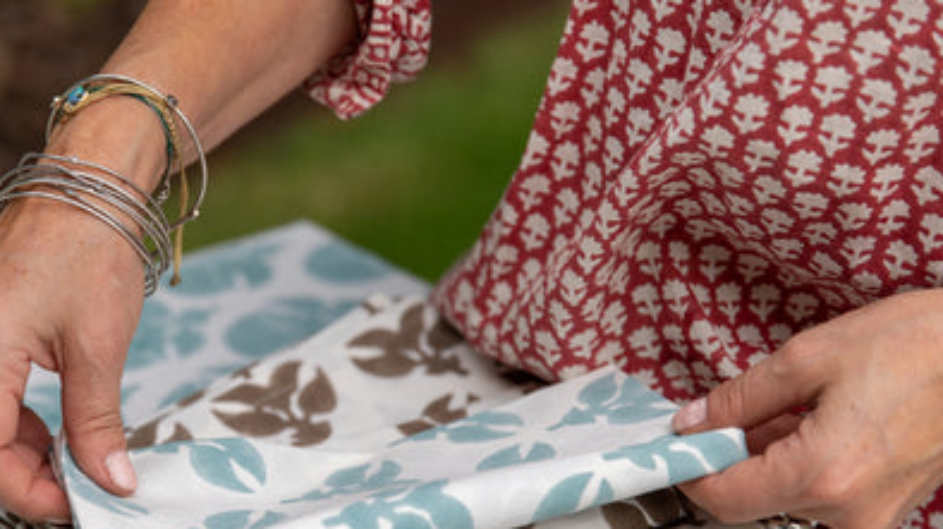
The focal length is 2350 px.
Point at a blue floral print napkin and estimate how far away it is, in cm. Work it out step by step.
Location: (369, 467)
Opposite edges: (77, 515), (738, 434)
Span in the image = √((738 - 77)² + (515 - 434)²) = 666 px
Real span ≈ 21.0 cm
Depth = focal length · real span / span in the image = 2350 · 21.0 / 666 = 74.1 cm
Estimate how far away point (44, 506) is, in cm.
73.5
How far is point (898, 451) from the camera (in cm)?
71.0
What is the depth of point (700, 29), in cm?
78.9
